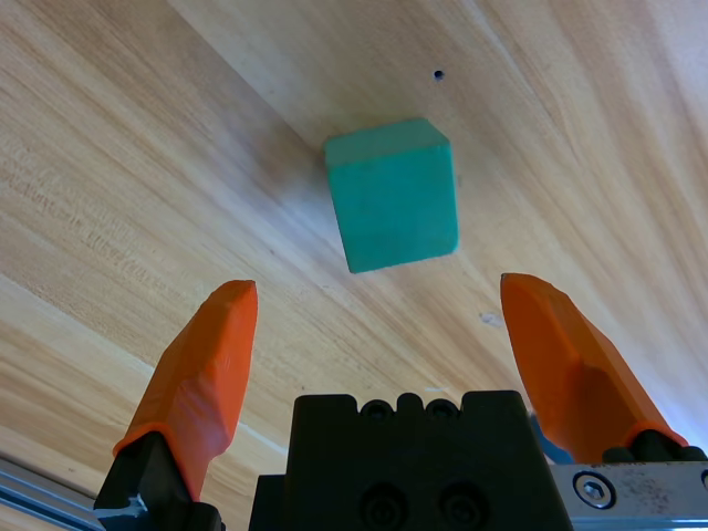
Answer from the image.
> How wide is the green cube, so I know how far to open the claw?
about 4.0 cm
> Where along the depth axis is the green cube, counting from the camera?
about 14.2 cm
